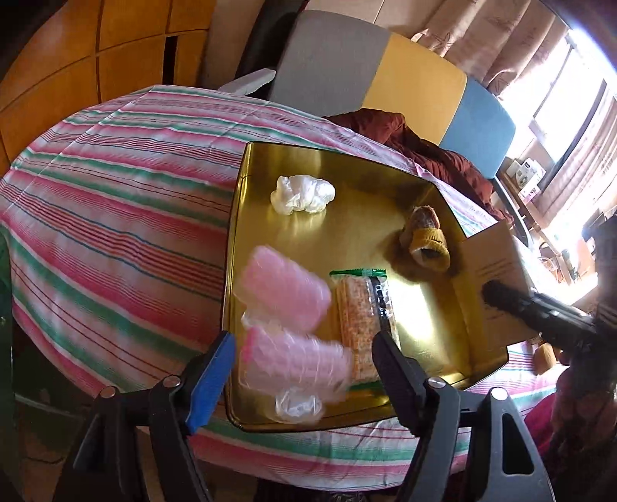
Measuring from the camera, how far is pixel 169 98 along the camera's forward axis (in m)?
0.376

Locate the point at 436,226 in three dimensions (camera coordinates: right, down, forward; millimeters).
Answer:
(160, -52, 251)

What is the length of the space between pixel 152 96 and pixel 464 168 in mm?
874

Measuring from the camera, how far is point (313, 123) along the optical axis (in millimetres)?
412

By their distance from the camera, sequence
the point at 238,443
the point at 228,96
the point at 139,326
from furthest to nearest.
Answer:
1. the point at 228,96
2. the point at 139,326
3. the point at 238,443

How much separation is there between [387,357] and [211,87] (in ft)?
4.911

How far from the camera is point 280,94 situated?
782 mm

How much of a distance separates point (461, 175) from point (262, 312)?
664 mm

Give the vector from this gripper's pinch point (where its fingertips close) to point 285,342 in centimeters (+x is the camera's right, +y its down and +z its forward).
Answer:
(-1.1, 1.1, 1.4)

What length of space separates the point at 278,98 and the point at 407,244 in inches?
35.05

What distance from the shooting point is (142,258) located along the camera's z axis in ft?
0.611

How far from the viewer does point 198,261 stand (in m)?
0.202

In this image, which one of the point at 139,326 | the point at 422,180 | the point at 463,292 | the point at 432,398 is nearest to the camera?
the point at 432,398

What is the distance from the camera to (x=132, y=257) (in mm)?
183

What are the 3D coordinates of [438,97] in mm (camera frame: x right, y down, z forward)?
(556, -707, 665)

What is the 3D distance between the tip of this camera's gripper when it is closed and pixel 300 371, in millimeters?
29

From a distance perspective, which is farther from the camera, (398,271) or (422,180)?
(422,180)

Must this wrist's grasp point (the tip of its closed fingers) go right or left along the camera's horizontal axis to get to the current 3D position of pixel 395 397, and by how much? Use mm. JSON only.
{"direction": "right", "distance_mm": 37}

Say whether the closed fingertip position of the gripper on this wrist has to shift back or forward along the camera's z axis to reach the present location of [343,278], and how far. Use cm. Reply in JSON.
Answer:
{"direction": "forward", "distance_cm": 6.9}

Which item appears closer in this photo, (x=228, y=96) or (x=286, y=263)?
(x=286, y=263)

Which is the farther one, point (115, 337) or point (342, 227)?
point (342, 227)

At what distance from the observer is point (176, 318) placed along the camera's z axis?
0.169 meters

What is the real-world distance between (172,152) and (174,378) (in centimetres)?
32.5

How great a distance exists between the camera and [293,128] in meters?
0.379

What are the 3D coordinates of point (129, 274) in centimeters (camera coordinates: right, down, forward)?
(-15.8, 0.4, 17.4)

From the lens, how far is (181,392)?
2.65 inches

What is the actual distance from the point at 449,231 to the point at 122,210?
1.346 feet
